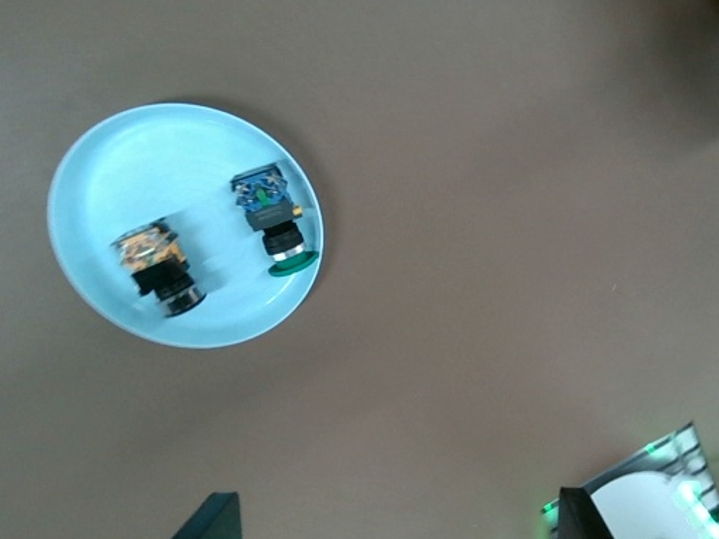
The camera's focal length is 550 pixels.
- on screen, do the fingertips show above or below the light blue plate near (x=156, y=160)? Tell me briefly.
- The fingertips appear below the light blue plate near (x=156, y=160) in the camera image.
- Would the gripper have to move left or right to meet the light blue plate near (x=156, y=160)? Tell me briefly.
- Looks like left.
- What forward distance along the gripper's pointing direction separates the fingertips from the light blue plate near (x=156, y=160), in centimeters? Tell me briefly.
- 23.5cm along the approach axis.
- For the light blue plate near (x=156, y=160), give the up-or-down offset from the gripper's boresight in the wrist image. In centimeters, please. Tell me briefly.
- Looks like 13.6cm up.
